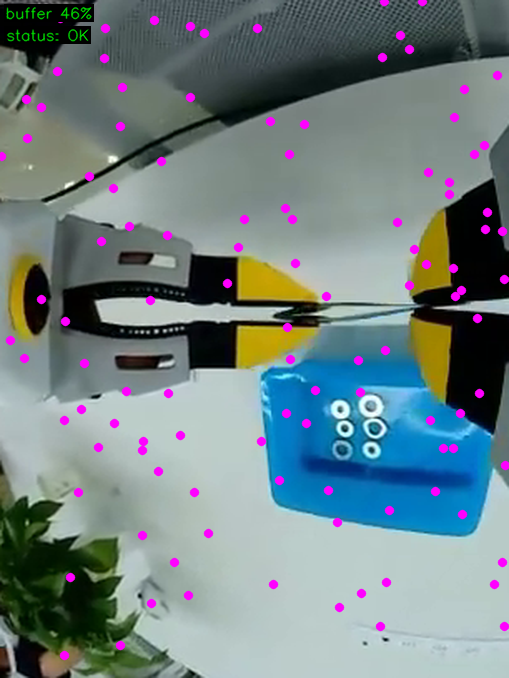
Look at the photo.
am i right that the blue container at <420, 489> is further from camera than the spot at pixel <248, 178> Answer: No.
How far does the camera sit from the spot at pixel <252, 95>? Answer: 0.308 metres.
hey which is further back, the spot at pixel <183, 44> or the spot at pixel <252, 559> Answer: The spot at pixel <252, 559>.
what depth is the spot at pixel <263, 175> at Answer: 0.282 metres.
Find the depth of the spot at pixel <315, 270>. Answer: 0.274 metres.
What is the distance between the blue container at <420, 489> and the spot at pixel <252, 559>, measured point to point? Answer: 0.252 metres.
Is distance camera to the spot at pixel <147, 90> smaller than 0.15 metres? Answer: No.
